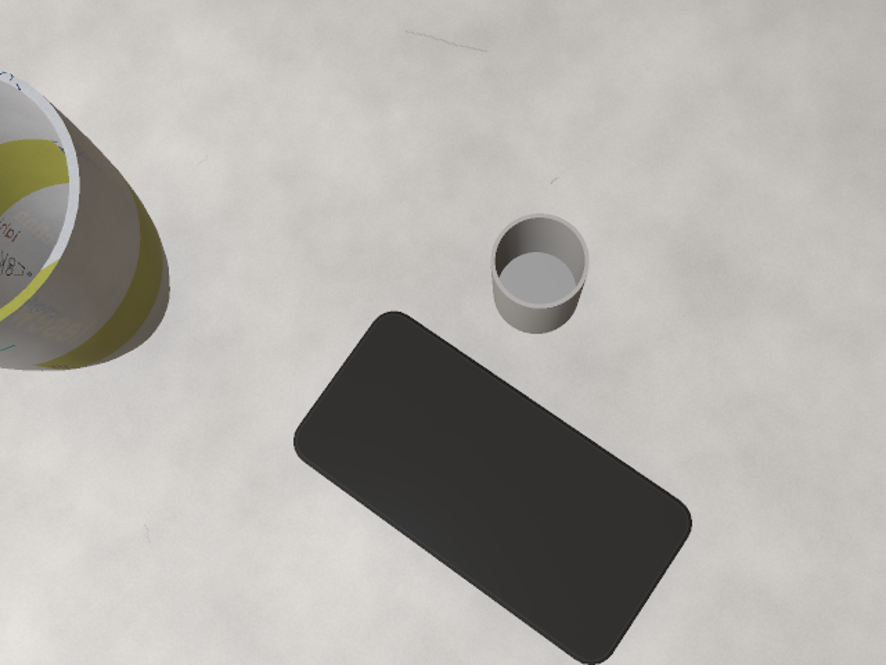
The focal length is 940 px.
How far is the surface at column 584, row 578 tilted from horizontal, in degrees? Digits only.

0

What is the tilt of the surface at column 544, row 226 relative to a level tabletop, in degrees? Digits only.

90

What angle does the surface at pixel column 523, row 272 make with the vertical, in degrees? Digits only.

90

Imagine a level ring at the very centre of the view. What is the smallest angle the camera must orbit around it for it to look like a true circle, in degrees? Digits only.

12

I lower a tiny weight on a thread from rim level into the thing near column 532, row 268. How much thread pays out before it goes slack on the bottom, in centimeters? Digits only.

4.5

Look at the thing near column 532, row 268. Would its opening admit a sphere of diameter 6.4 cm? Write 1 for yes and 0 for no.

0

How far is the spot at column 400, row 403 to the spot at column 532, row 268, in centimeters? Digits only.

7.7

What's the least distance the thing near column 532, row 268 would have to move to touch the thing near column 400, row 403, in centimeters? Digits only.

2.1

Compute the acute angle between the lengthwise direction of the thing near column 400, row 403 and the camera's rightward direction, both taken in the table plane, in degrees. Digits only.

35

